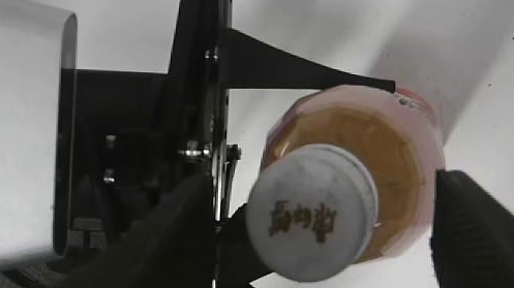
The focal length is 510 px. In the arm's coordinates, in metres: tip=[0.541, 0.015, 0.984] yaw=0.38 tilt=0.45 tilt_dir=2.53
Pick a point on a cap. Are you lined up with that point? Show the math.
Cap: pixel (312, 226)
Going straight down, the gripper lands at: (325, 211)
Gap right in the image ≈ -0.002 m
Gap up in the image ≈ -0.002 m
Image right, in the arm's axes = (cos(yaw), sin(yaw)) = (cos(0.38), sin(0.38)) = (0.929, 0.371)
Image up, in the arm's axes = (-sin(yaw), cos(yaw)) = (-0.371, 0.929)
Move = gap right × image right + gap up × image up = -0.002 × (0.929, 0.371) + (-0.002) × (-0.371, 0.929) = (-0.001, -0.003) m
Target = tip + move = (0.541, 0.015) + (-0.001, -0.003) = (0.540, 0.012) m
Length of the move = √((-0.001)² + (-0.003)²) = 0.003 m
Lined up (within 0.02 m)? 0.003 < 0.02, so yes
